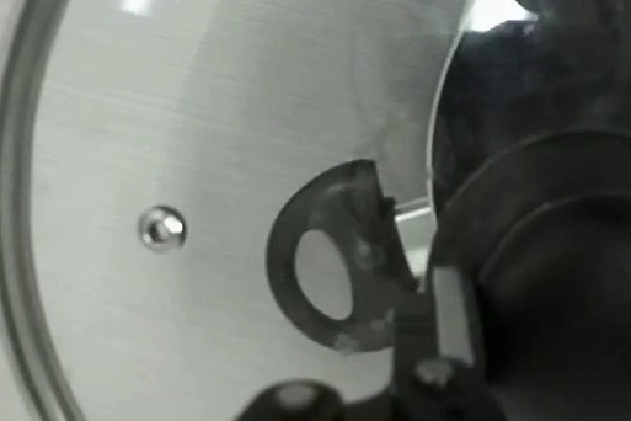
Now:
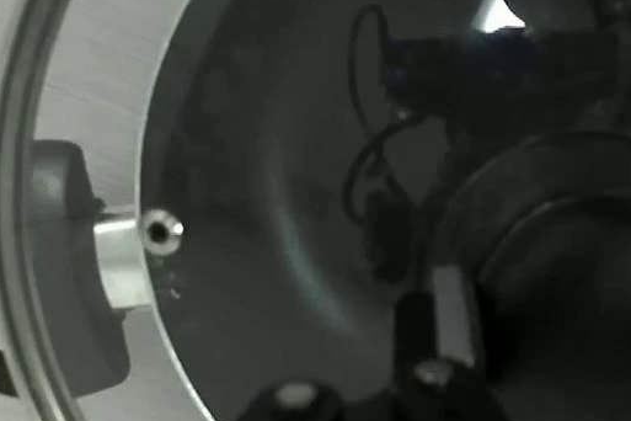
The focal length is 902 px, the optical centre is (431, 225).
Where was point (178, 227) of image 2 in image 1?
moved
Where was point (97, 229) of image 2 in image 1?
hidden
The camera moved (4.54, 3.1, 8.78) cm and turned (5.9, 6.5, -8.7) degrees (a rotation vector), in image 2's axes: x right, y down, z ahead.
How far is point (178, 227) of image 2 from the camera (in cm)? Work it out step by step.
Same point in image 1: it moved, so can't triangulate
Depth ≈ 21.1 cm
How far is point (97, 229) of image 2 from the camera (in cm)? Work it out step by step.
Same point in image 1: hidden, so can't triangulate
Depth ≈ 21.3 cm
